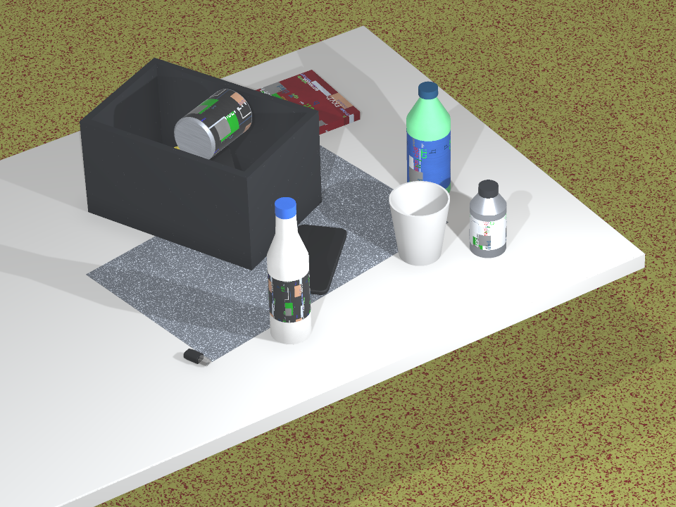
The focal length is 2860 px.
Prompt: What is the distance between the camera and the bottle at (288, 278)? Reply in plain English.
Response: About 13.4 ft from the camera.

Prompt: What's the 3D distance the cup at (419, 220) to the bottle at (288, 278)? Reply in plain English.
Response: That's roughly 0.8 ft.

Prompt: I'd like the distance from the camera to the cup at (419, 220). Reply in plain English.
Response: Somewhere near 13.8 ft.

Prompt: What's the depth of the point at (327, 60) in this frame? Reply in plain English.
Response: The camera is 15.5 ft from the point at (327, 60).

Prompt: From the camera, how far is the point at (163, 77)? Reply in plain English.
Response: I'd estimate 14.6 ft.

